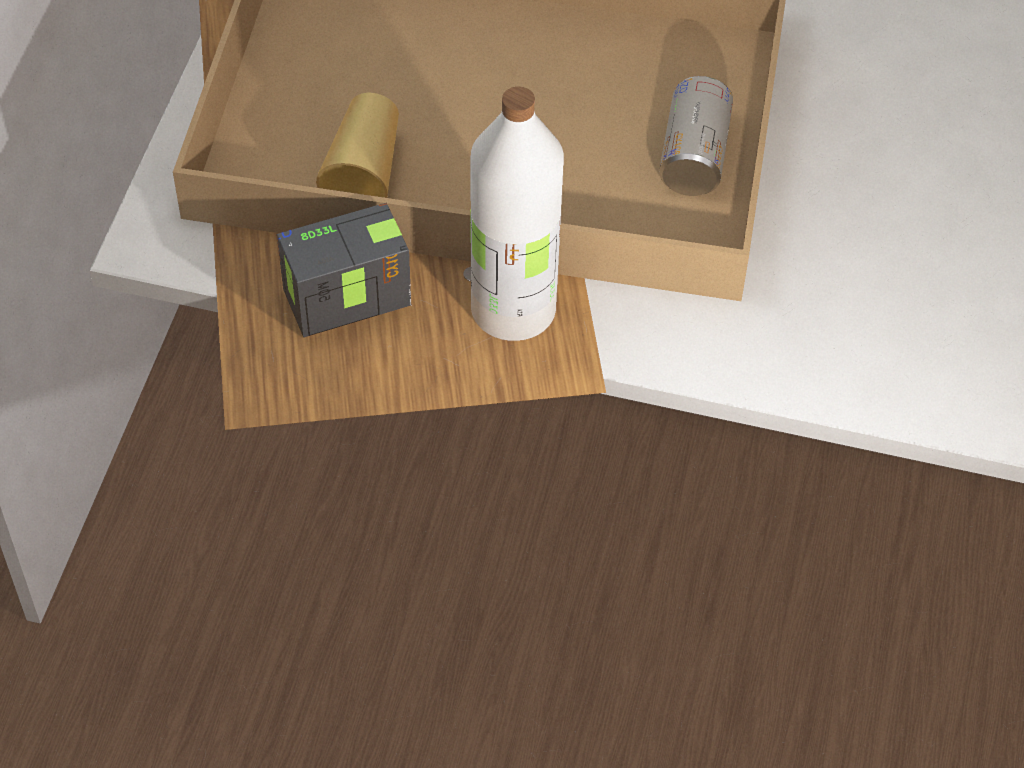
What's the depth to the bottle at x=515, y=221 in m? 2.00
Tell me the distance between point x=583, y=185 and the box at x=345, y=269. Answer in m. 0.32
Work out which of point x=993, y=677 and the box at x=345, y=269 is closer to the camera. box at x=345, y=269
